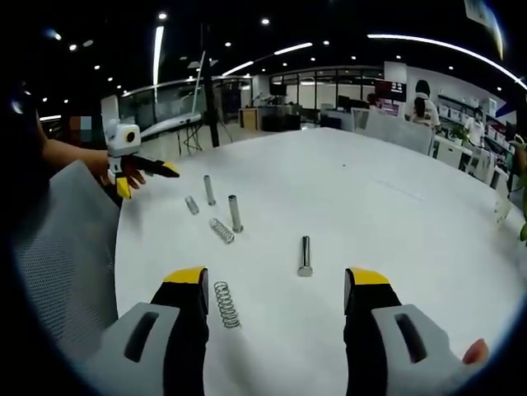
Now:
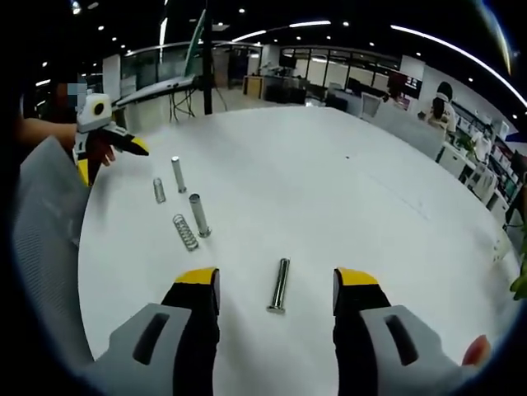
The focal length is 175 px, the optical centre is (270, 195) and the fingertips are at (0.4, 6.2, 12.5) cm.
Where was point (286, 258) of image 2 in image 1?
[306, 235]
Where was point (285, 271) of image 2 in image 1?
[306, 244]
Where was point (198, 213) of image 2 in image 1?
[234, 211]
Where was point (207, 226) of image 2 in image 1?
[240, 224]
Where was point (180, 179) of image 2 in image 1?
[210, 194]
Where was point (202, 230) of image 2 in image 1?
[236, 227]
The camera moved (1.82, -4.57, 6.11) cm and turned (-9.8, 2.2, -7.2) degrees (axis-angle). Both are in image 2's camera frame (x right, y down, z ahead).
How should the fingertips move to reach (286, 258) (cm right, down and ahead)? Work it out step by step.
In image 1: (306, 235)
Lens distortion: small
Corrected for the turn = (306, 235) rotated by (9.8, -2.2, 7.2) degrees = (295, 208)
Shift in y = 208 - 258 = -50 px
Pixels from centre = 208 - 195 = 13 px
Depth = (focal length · move down - pixels from centre · move ahead) / shift = (175 · (-4.57) - 13 · 6.11) / (-50) = (-799.75 - 79.43) / (-50) = -879.18 / (-50) = 17.6 cm
Right of the camera ≈ 1.7 cm
Down from the camera ≈ 6.7 cm
Offset = (right, down, depth) - fingertips = (1.7, 6.7, 17.6) - (0.4, 6.2, 12.5) = (1.3, 0.5, 5.1) cm
If I closed now, would that point be between the fingertips? no
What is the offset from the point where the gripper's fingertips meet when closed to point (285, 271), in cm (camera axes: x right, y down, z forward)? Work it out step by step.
In image 1: (306, 244)
Lens distortion: small
Corrected for the turn = (306, 244) rotated by (9.8, -2.2, 7.2) degrees = (294, 216)
Shift in y = 216 - 271 = -55 px
Pixels from centre = 216 - 195 = 21 px
Depth = (focal length · move down - pixels from centre · move ahead) / shift = (175 · (-4.57) - 21 · 6.11) / (-55) = (-799.75 - 128.31) / (-55) = -928.06 / (-55) = 16.9 cm
Right of the camera ≈ 1.6 cm
Down from the camera ≈ 7.8 cm
Offset = (right, down, depth) - fingertips = (1.6, 7.8, 16.9) - (0.4, 6.2, 12.5) = (1.2, 1.6, 4.4) cm
If I closed now, would that point be between the fingertips? no
